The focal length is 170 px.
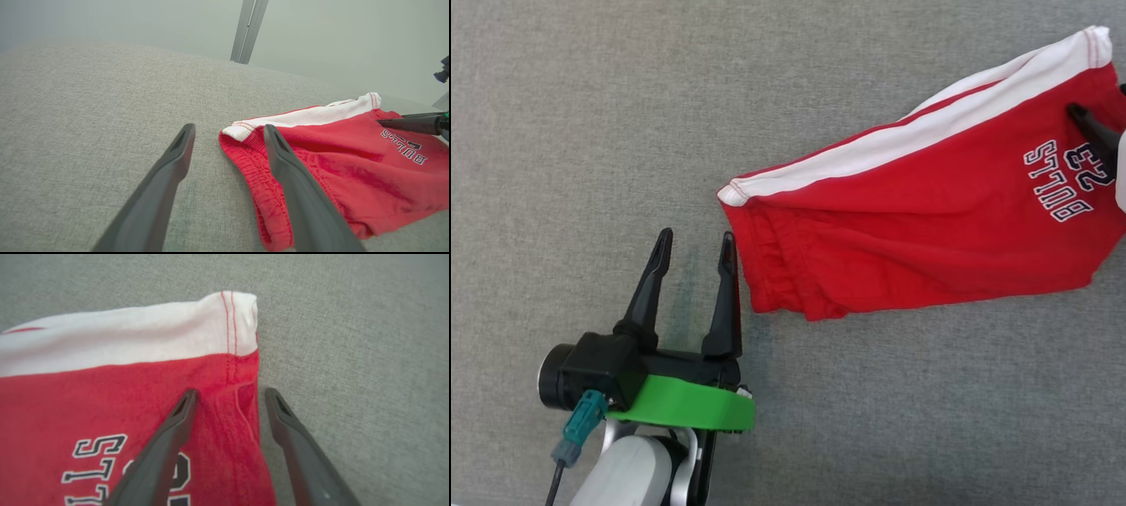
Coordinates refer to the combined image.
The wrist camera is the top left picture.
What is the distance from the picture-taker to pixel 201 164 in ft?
0.496

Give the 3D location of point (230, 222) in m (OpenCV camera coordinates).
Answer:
(0.004, 0.075, 0.124)

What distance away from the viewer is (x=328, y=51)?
0.615 meters

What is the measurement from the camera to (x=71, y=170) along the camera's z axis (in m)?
0.128

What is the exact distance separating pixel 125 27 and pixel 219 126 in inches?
23.72

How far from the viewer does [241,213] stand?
5.10 inches

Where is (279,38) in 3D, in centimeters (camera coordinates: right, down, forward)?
(19.2, -28.7, 58.8)

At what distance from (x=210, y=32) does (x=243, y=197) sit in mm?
575

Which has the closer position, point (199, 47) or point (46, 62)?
point (46, 62)

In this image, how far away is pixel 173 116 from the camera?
0.606ft

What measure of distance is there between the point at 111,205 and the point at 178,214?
0.047 m

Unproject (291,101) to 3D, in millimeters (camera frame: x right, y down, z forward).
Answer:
(98, -28, 251)

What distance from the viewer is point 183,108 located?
19.6cm

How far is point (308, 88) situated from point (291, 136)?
0.543 feet

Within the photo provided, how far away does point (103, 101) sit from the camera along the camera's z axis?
0.183 m

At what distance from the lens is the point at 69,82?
197 mm

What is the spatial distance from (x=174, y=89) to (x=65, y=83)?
0.127 metres

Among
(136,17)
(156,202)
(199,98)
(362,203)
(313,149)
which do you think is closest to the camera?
(156,202)

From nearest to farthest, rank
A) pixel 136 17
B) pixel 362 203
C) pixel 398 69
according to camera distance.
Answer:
pixel 362 203 < pixel 136 17 < pixel 398 69

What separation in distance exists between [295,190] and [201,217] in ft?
0.269

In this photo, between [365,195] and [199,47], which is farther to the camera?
[199,47]

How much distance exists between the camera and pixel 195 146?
0.535 feet

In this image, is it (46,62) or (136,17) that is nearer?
(46,62)
